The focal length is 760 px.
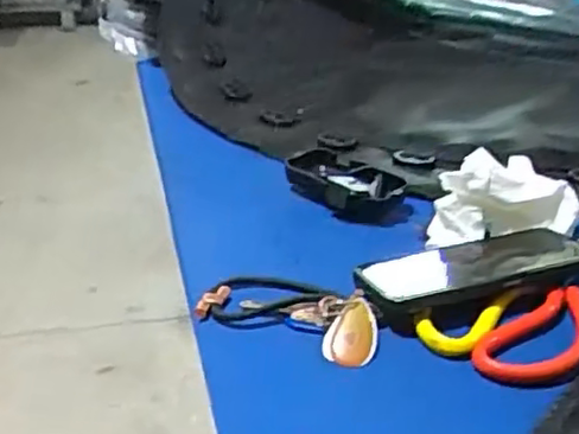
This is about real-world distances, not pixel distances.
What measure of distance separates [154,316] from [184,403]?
0.309 meters

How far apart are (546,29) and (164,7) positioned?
570 millimetres

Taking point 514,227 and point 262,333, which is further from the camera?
point 514,227

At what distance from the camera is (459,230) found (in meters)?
0.592

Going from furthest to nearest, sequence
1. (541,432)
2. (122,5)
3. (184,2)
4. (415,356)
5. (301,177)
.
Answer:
1. (184,2)
2. (122,5)
3. (301,177)
4. (415,356)
5. (541,432)

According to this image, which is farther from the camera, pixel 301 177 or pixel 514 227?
pixel 301 177

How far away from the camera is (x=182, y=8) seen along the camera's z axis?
116.9cm

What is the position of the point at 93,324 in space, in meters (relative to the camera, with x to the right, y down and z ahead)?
(-0.442, 0.242, 1.732)

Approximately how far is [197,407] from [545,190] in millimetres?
1028

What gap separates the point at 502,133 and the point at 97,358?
1.089 metres

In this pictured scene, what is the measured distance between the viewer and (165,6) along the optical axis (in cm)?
118.2

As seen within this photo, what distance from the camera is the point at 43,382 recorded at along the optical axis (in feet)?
5.082

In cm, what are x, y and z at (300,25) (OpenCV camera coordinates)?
(1.6, -27.8, 110.6)

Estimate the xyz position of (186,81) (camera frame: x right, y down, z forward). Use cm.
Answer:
(-12.7, -16.9, 95.3)

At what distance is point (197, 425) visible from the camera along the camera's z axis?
1433mm

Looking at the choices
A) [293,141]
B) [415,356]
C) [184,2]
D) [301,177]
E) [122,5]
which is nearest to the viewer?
[415,356]

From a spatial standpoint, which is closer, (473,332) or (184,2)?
(473,332)

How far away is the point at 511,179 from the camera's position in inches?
23.65

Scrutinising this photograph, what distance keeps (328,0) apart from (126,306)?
3.263 feet

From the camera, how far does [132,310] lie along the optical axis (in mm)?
1771

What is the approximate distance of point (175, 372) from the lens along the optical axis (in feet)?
5.126

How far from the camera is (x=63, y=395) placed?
1.516 m

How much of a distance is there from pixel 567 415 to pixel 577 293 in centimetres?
11.7
